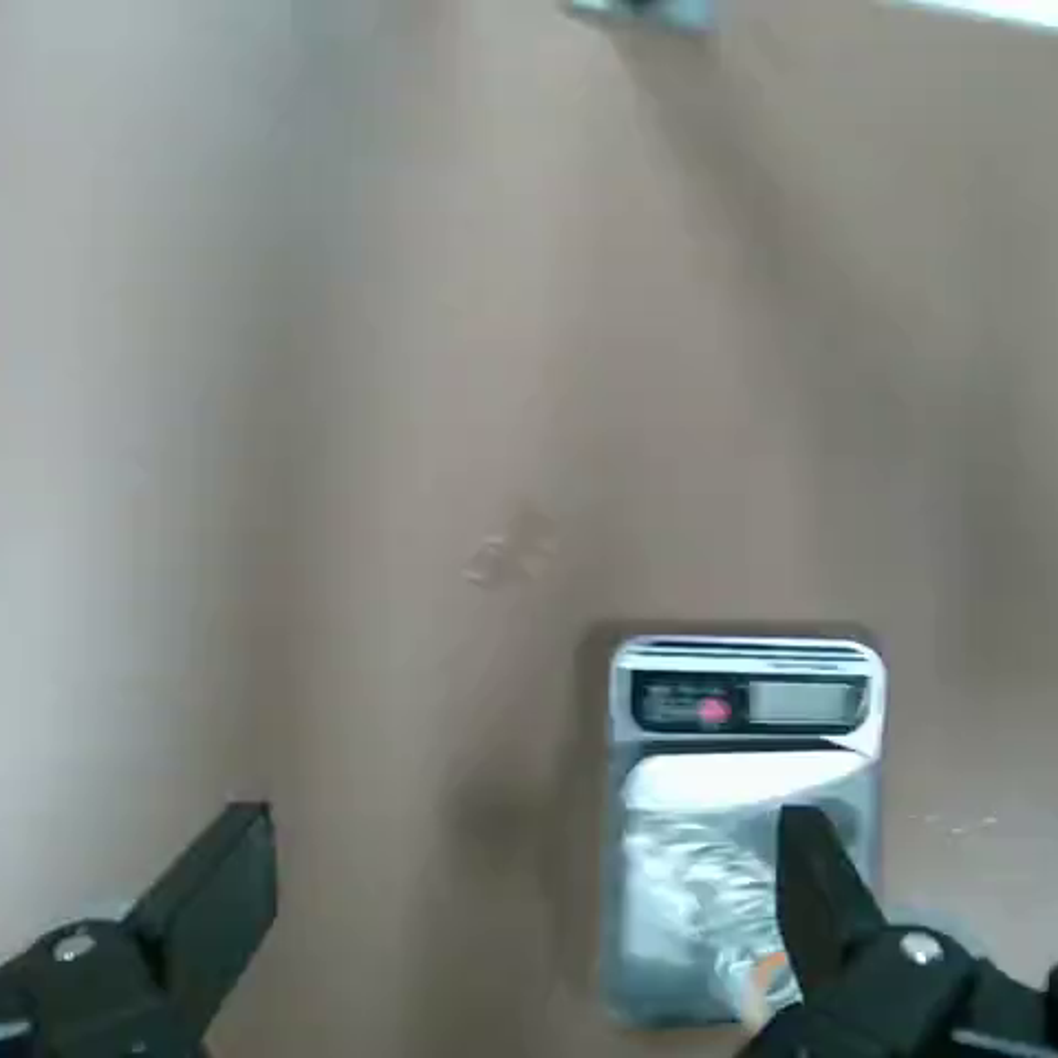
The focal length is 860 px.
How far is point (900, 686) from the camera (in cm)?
48.9
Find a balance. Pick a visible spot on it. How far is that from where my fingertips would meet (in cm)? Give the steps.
Where the fingertips would meet: pixel (531, 818), depth: about 15.6 cm
Balance: pixel (746, 748), depth: about 46.0 cm
Forward = object depth - fingertip depth = 46.0 - 15.6 = 30.4 cm
Right of the fingertips: about 9.9 cm
Down from the fingertips: about 6.1 cm
Distance = sqrt(forward^2 + right^2 + down^2) = sqrt(30.4^2 + 9.9^2 + 6.1^2) = 32.5 cm
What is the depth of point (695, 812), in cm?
45.1
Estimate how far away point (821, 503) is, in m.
0.476
